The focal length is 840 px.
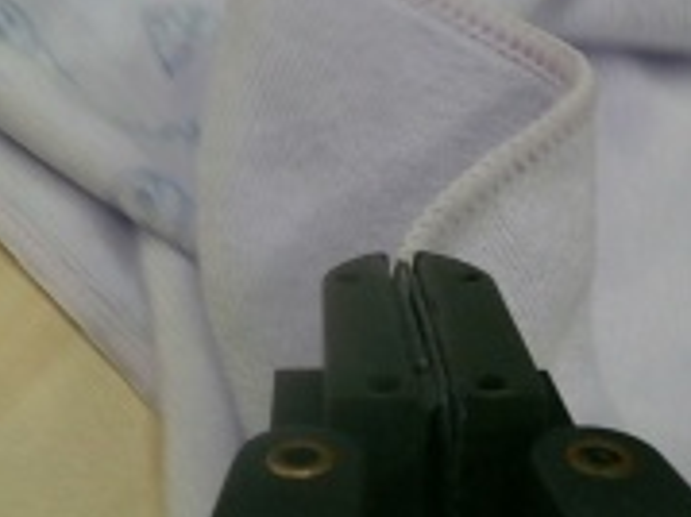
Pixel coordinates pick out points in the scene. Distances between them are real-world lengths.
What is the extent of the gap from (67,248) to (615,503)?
0.432ft

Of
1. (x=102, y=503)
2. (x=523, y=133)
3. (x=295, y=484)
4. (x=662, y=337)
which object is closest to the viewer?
(x=295, y=484)

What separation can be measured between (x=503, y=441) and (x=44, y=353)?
0.416 feet

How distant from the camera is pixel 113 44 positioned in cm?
19.7

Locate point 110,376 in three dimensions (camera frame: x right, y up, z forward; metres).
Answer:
(-0.051, -0.025, 0.177)

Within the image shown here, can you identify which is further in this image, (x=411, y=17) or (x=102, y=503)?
(x=102, y=503)

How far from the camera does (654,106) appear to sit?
26.1cm

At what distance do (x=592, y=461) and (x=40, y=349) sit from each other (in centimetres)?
13.5

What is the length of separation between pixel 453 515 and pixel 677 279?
174mm

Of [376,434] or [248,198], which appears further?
[248,198]

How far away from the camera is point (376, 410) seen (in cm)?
7.6

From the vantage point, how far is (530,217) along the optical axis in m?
0.124

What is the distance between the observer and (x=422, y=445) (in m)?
0.077

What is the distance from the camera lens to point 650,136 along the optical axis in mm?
255

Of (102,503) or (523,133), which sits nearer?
(523,133)

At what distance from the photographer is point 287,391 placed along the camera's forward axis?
0.085 meters

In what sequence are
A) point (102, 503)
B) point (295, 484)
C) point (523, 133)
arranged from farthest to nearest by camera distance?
1. point (102, 503)
2. point (523, 133)
3. point (295, 484)

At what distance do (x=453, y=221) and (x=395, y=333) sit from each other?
0.110ft

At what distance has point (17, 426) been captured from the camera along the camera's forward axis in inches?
6.50

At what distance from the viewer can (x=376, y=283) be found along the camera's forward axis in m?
0.097

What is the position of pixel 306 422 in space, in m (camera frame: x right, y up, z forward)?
(-0.004, -0.016, 0.080)

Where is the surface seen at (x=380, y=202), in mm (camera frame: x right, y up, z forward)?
(5, 9, 133)
